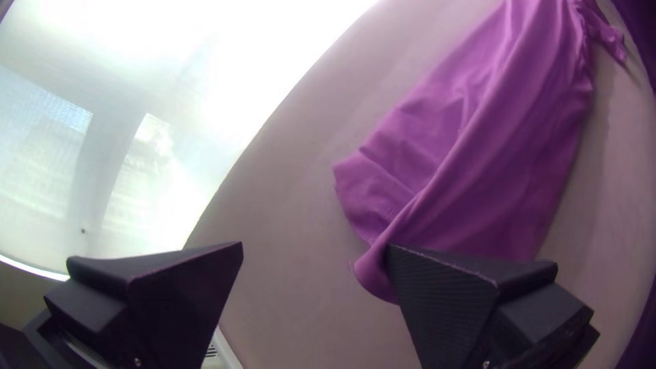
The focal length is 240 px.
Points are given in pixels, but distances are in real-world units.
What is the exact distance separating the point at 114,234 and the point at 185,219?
187mm

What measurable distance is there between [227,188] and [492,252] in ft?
1.12

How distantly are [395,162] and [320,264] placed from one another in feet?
0.41

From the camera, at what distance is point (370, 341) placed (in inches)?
7.15

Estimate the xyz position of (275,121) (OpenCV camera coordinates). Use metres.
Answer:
(-0.053, -0.097, 0.329)

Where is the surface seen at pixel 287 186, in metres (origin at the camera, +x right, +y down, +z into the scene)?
(-0.029, -0.003, 0.283)

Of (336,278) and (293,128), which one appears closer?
(336,278)

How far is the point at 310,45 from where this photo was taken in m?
0.41

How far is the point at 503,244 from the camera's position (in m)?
0.12

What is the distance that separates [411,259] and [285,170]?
227 millimetres

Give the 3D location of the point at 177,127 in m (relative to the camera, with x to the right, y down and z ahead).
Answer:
(-0.246, -0.113, 0.372)

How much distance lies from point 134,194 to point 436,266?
51.2cm

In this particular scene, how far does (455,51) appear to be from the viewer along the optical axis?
208 mm

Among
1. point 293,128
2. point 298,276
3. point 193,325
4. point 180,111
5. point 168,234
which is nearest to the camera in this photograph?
point 193,325

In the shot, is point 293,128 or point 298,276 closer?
point 298,276

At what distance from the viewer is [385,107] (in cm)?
24.1

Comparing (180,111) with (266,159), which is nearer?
(266,159)

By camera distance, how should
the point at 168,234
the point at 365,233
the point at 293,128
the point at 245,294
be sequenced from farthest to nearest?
the point at 168,234 → the point at 293,128 → the point at 245,294 → the point at 365,233

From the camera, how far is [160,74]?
29.9cm

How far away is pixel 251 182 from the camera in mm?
320

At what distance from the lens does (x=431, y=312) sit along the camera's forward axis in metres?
0.06

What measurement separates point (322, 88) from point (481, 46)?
0.22 m

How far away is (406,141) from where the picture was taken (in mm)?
199
